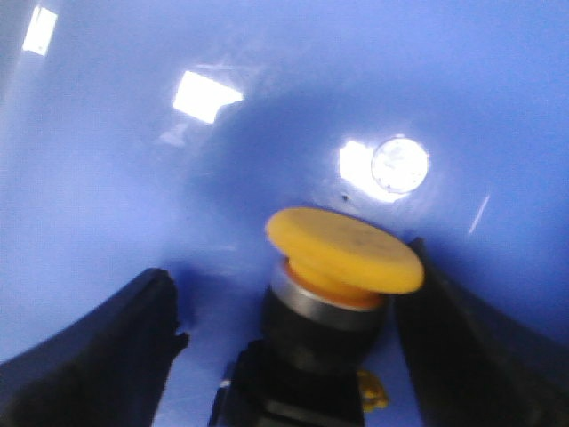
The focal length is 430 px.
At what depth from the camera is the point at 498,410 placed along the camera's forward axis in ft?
0.250

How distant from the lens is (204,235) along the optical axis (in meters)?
0.127

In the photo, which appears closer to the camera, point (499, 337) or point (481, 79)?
point (499, 337)

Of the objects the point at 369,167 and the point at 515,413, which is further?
the point at 369,167

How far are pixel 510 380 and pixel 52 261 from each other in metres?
0.120

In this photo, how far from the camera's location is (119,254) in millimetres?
128

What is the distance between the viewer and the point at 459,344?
89 millimetres

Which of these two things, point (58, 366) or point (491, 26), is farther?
point (491, 26)

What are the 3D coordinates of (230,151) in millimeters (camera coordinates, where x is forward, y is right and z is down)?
(123, -15, -12)

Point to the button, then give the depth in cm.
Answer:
[347,248], 10.0 cm

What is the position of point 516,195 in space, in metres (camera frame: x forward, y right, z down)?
(0.122, 0.064, 0.000)

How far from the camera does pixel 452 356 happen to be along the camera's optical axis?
0.303 ft

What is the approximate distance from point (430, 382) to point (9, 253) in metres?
0.120

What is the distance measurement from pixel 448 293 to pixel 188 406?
0.086m

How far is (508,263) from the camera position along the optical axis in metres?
0.124

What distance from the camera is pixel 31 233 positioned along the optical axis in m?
0.127

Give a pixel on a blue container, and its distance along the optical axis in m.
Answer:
(116, 178), 0.125 m

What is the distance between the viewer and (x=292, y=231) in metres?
0.105

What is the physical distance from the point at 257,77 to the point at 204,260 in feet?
0.178
